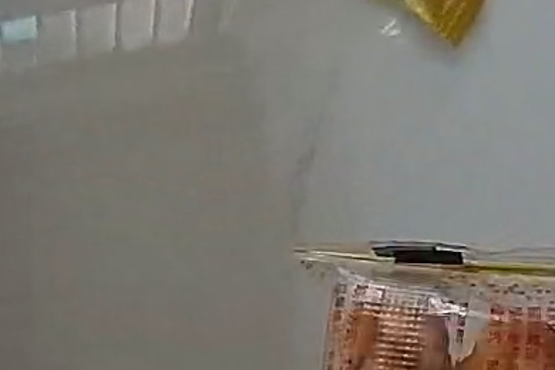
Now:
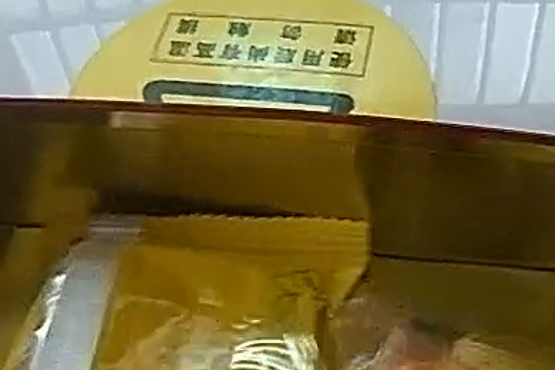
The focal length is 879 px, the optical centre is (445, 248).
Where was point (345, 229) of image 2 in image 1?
out of view
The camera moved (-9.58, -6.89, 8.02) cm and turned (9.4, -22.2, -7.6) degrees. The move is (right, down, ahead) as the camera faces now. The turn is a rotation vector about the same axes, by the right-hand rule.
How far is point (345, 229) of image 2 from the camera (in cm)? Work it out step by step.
Same point in image 1: out of view, so can't triangulate
Estimated depth ≈ 17.9 cm
